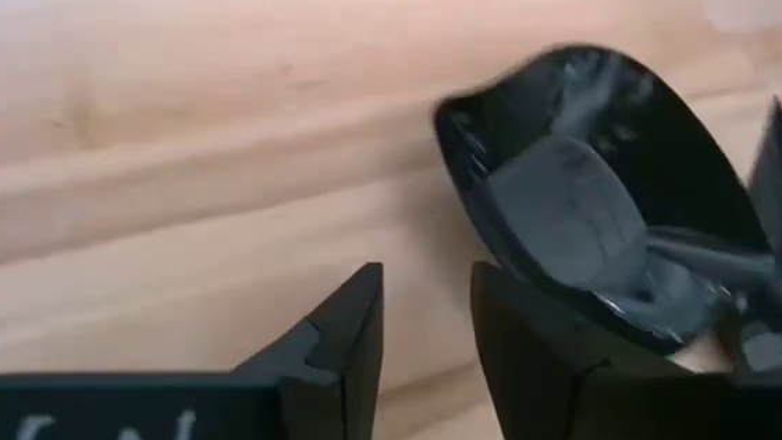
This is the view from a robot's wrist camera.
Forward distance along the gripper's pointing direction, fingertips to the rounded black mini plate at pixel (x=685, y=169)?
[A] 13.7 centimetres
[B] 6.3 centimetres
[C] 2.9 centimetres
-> [C] 2.9 centimetres
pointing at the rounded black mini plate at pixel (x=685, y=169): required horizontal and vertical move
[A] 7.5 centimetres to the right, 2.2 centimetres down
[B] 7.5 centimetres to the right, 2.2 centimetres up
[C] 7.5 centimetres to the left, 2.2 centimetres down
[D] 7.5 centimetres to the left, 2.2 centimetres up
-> [B] 7.5 centimetres to the right, 2.2 centimetres up
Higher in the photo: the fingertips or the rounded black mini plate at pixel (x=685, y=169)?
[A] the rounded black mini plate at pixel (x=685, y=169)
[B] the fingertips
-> [A] the rounded black mini plate at pixel (x=685, y=169)
